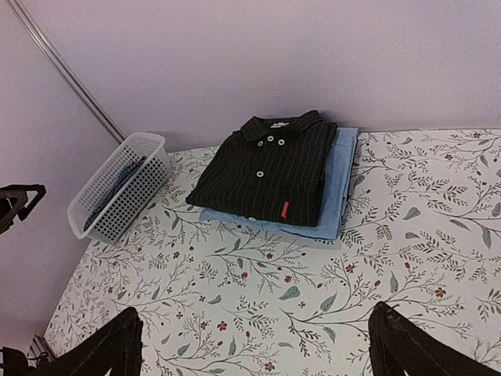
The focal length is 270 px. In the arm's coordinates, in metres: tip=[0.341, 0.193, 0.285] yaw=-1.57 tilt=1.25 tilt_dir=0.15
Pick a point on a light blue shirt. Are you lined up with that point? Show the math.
Light blue shirt: at (340, 160)
Spot straight below the gripper: (345, 366)
Offset right in the image ≈ 0.063 m
Offset up in the image ≈ 0.310 m
Image right, in the arm's axes = (cos(yaw), sin(yaw)) = (cos(-1.57), sin(-1.57)) = (0.001, -1.000)
Image up, in the arm's axes = (-sin(yaw), cos(yaw)) = (1.000, 0.001)
Move = offset right · image right + offset up · image up = 0.063 · (0.001, -1.000) + 0.310 · (1.000, 0.001) = (0.310, -0.063) m
Goal = tip + move = (0.341, 0.193) + (0.310, -0.063) = (0.651, 0.130) m
Distance to move = √(0.310² + (-0.063)²) = 0.316 m
Lined up (within 0.02 m)? 0.316 ≥ 0.02, so no
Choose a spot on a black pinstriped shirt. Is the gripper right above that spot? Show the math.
Black pinstriped shirt: at (263, 175)
Spot straight below the gripper: (345, 366)
Offset right in the image ≈ -0.064 m
Offset up in the image ≈ 0.289 m
Image right, in the arm's axes = (cos(yaw), sin(yaw)) = (cos(-1.57), sin(-1.57)) = (0.001, -1.000)
Image up, in the arm's axes = (-sin(yaw), cos(yaw)) = (1.000, 0.001)
Move = offset right · image right + offset up · image up = -0.064 · (0.001, -1.000) + 0.289 · (1.000, 0.001) = (0.289, 0.064) m
Goal = tip + move = (0.341, 0.193) + (0.289, 0.064) = (0.630, 0.257) m
Distance to move = √(0.289² + 0.064²) = 0.296 m
Lined up (within 0.02 m)? 0.296 ≥ 0.02, so no
